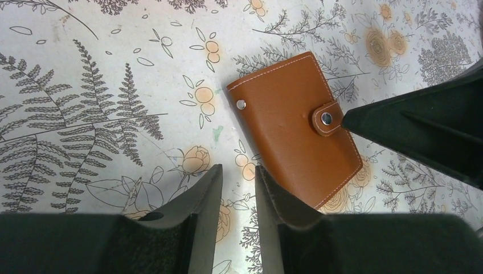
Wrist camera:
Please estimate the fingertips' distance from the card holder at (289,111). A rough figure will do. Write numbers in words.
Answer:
Six centimetres.
